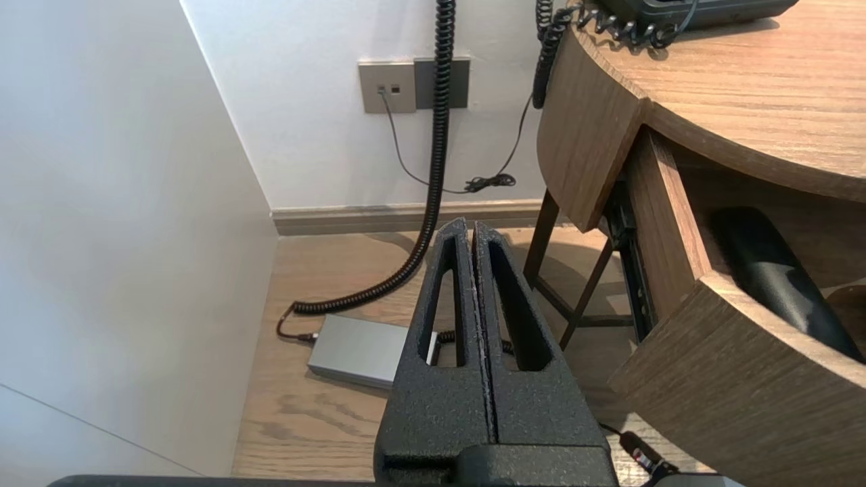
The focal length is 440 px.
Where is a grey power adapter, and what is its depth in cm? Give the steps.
Location: (362, 352)
Edge pixels: (350, 381), (363, 320)
Size in the image = √((363 − 350)² + (381 − 320)²) = 62 px
Physical size ≈ 10.2 cm
Distance = focal length × physical size / size in the image = 440 × 10.2 / 62 = 72.4 cm
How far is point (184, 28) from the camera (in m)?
0.564
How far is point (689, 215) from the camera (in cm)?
29.2
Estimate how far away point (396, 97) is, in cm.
69.0
